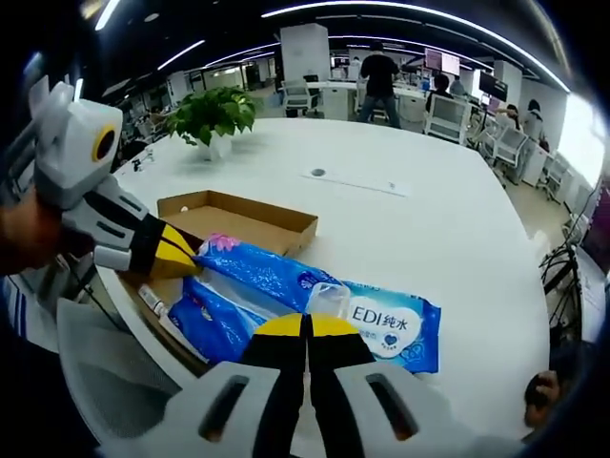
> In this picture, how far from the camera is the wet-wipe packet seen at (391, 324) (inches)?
8.6 inches
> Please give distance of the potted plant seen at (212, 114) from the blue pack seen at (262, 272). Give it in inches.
26.7 inches
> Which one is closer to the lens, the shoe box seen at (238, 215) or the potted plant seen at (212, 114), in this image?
the shoe box
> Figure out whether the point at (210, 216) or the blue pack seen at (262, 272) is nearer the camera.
the blue pack seen at (262, 272)
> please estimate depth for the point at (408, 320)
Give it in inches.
8.5 inches
